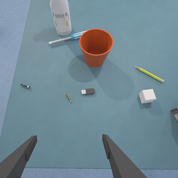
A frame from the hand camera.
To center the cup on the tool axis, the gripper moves 7 centimetres to the right and 11 centimetres up.
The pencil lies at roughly 40 centimetres from the camera.
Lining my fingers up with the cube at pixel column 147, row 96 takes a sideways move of 19 centimetres to the right.
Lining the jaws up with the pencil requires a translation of 22 centimetres to the right and 3 centimetres up.
